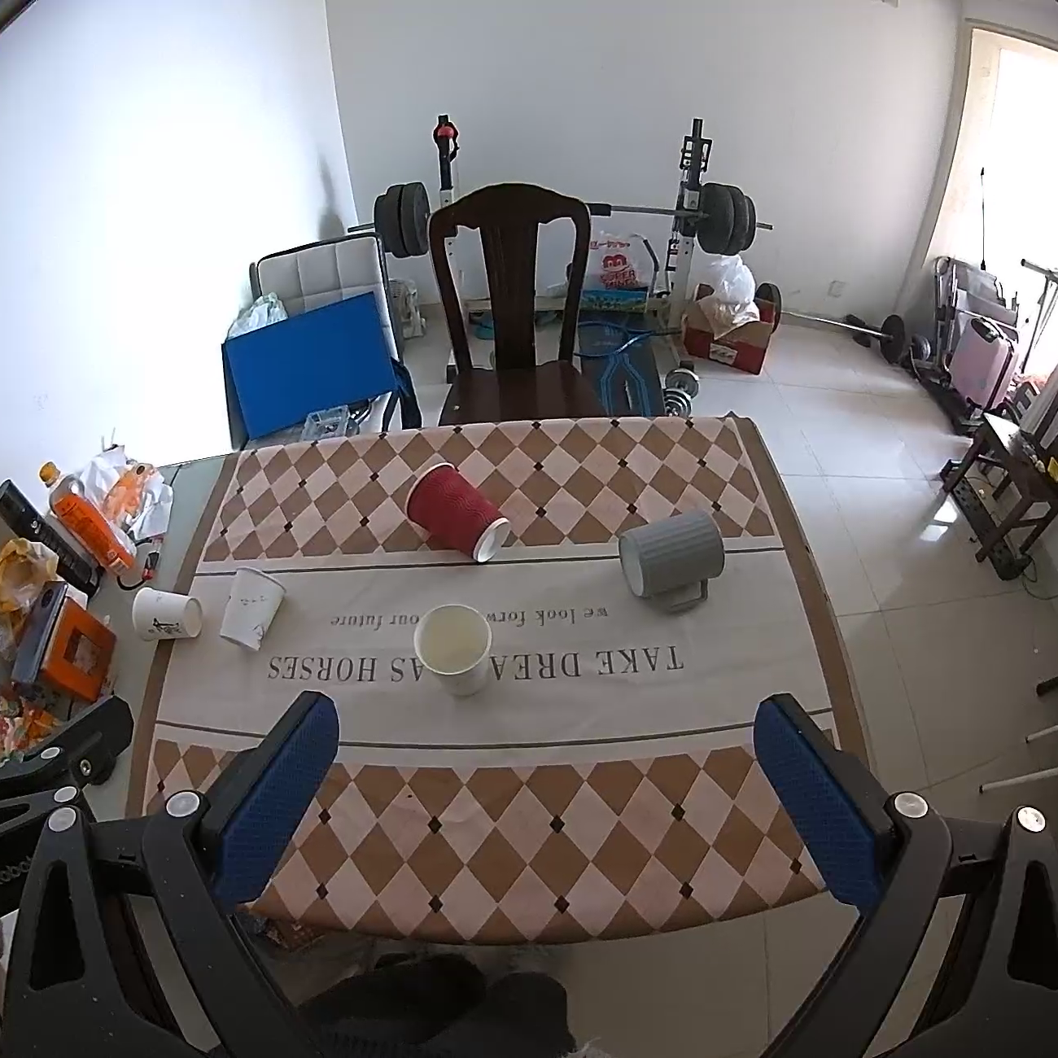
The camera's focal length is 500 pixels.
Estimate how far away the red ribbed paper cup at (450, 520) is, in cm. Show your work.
Actual size ≈ 8.0 cm
Opposite edges: (433, 538), (479, 491)
Size in the image = sqrt((479 - 433)^2 + (538 - 491)^2) = 66 px
Depth = focal length * actual size / size in the image = 500 * 8.0 / 66 = 60.6 cm
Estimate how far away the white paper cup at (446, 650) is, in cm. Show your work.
Actual size ≈ 7.5 cm
Opposite edges: (414, 650), (489, 650)
Size in the image = 489 - 414 = 75 px
Depth = focal length * actual size / size in the image = 500 * 7.5 / 75 = 50.0 cm
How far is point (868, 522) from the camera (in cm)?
157.5
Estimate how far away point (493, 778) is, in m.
0.470
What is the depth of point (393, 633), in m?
0.564
